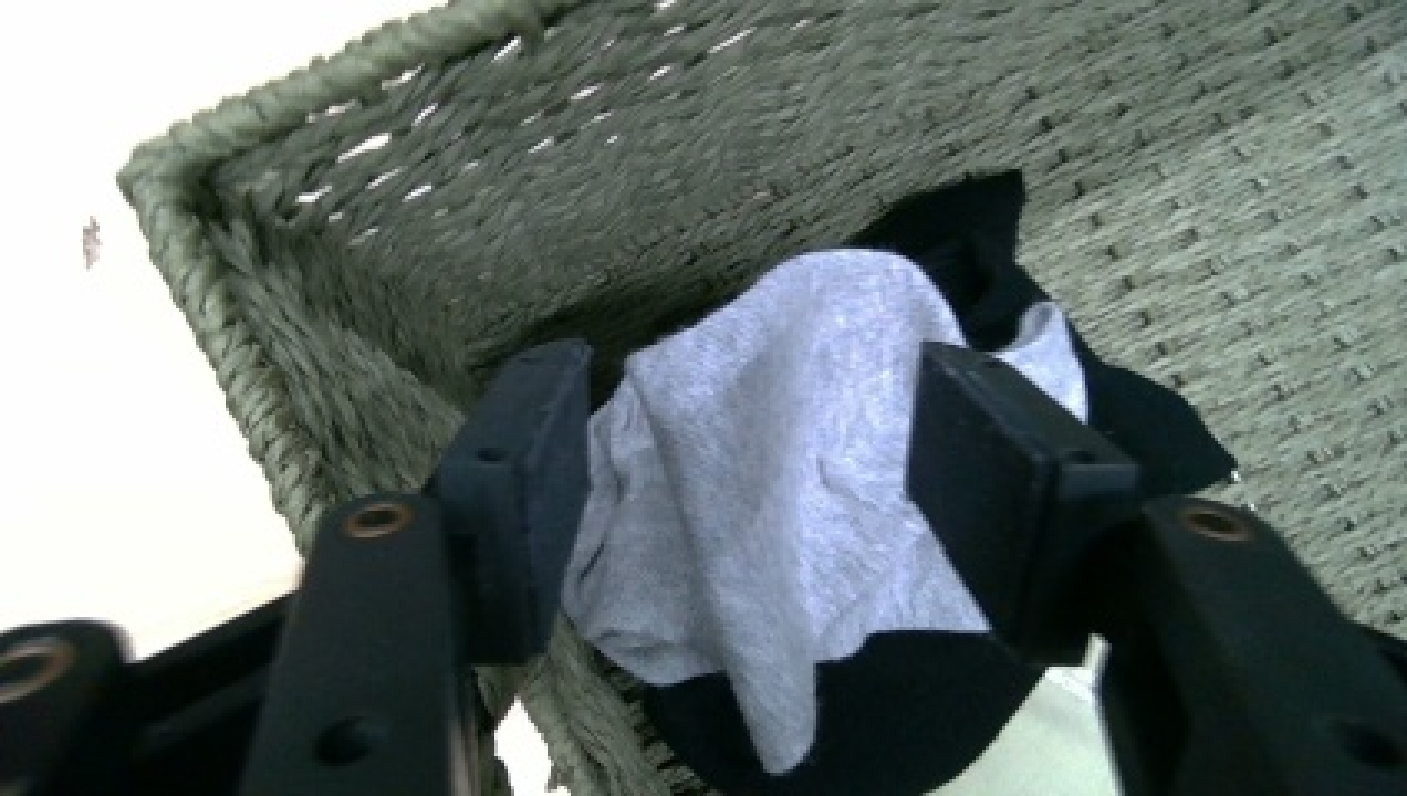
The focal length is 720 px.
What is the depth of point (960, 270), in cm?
18.7
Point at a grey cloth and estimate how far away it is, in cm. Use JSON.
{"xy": [758, 555], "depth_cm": 14.6}
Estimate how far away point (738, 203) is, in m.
0.21
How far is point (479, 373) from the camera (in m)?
0.20
